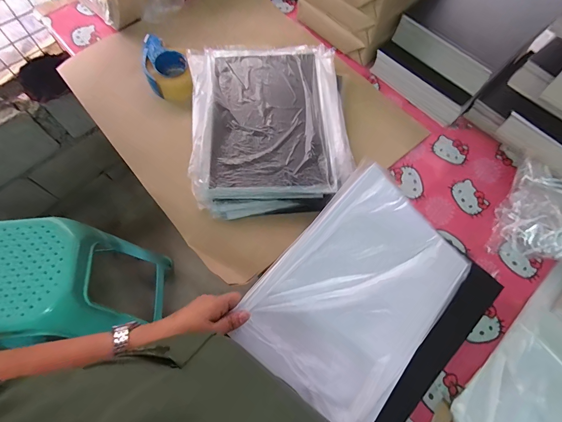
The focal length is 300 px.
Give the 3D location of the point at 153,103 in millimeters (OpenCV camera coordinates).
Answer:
(-310, -261, 734)

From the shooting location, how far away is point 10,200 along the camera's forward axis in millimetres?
1124

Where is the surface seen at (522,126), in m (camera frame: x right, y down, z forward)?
(0.505, -0.175, 0.628)

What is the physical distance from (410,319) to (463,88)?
575mm

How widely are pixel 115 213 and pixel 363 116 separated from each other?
3.643 feet

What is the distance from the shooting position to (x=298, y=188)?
0.612m

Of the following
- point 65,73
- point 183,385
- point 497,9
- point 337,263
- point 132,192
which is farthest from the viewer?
point 132,192

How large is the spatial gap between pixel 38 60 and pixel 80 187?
51.0cm

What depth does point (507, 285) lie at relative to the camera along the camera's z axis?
0.589 m

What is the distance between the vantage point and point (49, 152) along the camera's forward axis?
1114 mm

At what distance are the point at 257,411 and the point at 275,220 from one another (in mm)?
403

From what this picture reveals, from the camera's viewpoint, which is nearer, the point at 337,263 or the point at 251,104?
the point at 337,263

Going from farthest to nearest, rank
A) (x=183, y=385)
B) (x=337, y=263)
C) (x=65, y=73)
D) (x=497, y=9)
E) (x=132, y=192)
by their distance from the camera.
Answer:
1. (x=132, y=192)
2. (x=65, y=73)
3. (x=497, y=9)
4. (x=337, y=263)
5. (x=183, y=385)

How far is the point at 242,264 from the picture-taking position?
1.911 feet

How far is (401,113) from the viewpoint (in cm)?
76.8

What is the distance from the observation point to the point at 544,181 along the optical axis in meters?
0.602

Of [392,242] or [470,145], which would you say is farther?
[470,145]

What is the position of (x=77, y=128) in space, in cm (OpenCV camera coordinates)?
(-75.8, -30.6, 112.3)

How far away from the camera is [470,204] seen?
662 mm

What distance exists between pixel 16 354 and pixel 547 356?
0.783 meters

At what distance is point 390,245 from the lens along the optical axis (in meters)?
0.518

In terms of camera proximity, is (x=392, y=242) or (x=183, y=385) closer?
(x=183, y=385)

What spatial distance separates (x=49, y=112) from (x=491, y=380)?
1.401m
